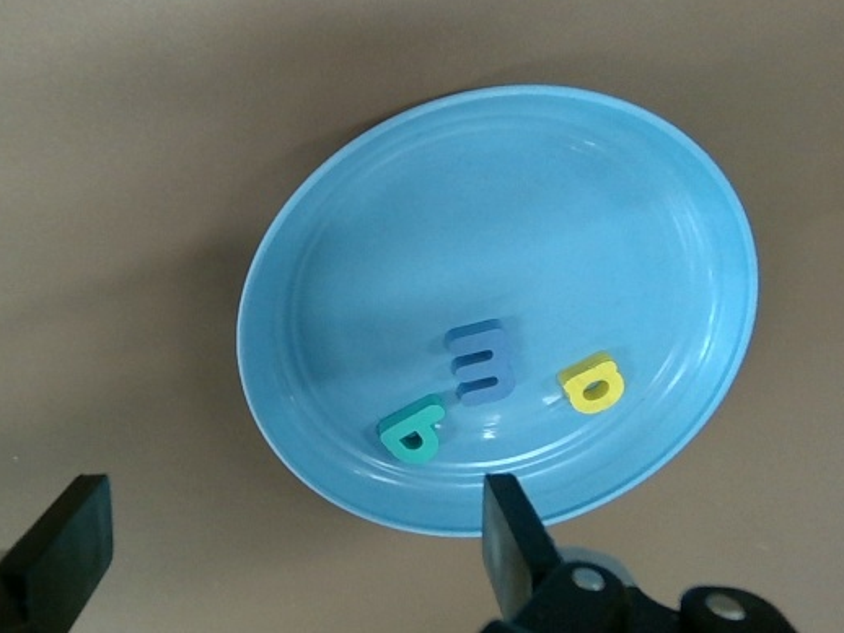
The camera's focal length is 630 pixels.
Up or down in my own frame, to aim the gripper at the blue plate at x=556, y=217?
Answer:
up
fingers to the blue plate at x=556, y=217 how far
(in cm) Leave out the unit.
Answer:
14.2
